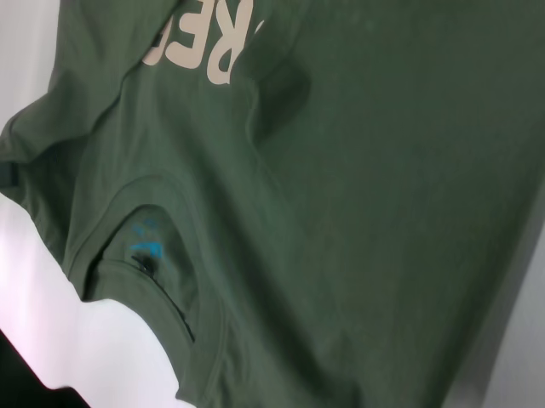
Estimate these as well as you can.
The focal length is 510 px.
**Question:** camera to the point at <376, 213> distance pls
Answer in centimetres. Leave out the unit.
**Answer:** 21.5

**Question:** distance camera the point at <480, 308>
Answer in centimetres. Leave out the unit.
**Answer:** 17.9

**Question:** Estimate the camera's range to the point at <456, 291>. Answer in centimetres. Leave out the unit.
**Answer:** 18.5

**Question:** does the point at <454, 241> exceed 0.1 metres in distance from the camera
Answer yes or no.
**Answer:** Yes

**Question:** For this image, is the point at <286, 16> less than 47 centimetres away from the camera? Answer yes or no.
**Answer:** Yes

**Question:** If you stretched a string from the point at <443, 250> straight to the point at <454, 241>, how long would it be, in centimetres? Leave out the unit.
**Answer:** 0.5

